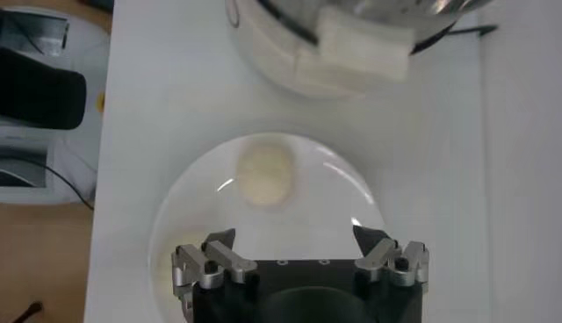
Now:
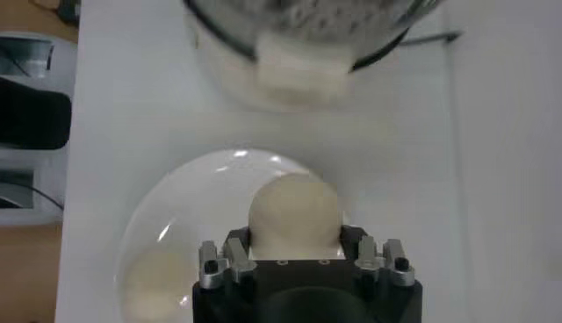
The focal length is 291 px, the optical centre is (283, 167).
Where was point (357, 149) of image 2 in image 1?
[388, 139]
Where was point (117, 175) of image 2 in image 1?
[148, 155]
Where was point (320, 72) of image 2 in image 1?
[381, 54]
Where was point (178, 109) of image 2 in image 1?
[211, 90]
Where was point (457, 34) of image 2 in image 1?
[492, 28]
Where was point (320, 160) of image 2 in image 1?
[351, 148]
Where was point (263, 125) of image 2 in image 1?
[295, 111]
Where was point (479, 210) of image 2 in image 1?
[507, 205]
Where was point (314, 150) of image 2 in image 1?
[345, 138]
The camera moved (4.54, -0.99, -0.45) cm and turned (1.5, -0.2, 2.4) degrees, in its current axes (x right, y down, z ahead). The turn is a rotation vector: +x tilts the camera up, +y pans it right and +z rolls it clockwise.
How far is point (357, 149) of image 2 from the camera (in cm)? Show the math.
In image 1: (388, 139)
Lens distortion: small
Without the rotation = (388, 139) rotated by (-1.5, 0.2, -2.4) degrees = (388, 142)
Parallax in x = 388 - 357 = 31 px
Pixels from centre = 388 - 283 = 105 px
Depth = (focal length · move right - pixels from centre · move ahead) / parallax = (291 · 4.54 - 105 · (-0.45)) / 31 = (1321.14 - (-47.25)) / 31 = 1368.39 / 31 = 44.1 cm
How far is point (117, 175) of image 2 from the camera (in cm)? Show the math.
In image 1: (148, 155)
Lens distortion: small
Without the rotation = (148, 155) rotated by (-1.5, 0.2, -2.4) degrees = (149, 168)
Parallax in x = 149 - 117 = 32 px
Pixels from centre = 149 - 283 = -134 px
Depth = (focal length · move right - pixels from centre · move ahead) / parallax = (291 · 4.54 - (-134) · (-0.45)) / 32 = (1321.14 - 60.3) / 32 = 1260.84 / 32 = 39.4 cm
